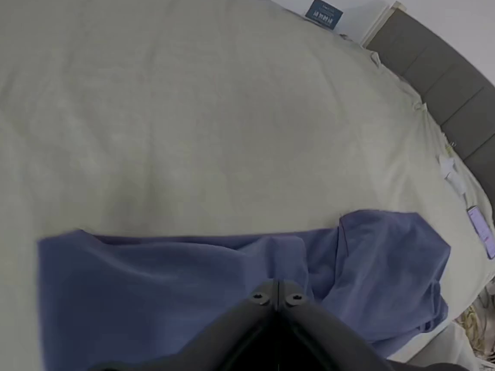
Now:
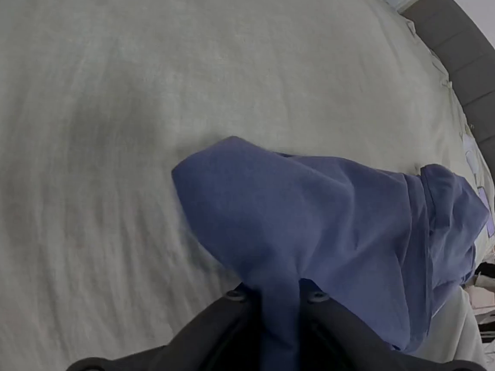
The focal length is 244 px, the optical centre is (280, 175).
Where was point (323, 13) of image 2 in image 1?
[231, 82]
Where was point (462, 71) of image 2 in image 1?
[434, 89]
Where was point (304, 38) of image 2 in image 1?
[191, 119]
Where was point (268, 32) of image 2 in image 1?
[148, 128]
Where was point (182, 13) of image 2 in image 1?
[74, 133]
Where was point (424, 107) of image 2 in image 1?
[373, 144]
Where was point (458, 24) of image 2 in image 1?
[421, 41]
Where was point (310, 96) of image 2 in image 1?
[180, 178]
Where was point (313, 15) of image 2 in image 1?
[214, 89]
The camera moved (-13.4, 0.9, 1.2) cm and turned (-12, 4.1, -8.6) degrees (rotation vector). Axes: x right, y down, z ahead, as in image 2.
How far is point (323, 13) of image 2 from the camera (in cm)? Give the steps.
In image 1: (231, 82)
Lens distortion: too large to triangulate
Estimated depth ≈ 29.7 cm
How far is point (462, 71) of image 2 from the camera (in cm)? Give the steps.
In image 1: (434, 89)
Lens distortion: too large to triangulate
Estimated depth ≈ 75.1 cm
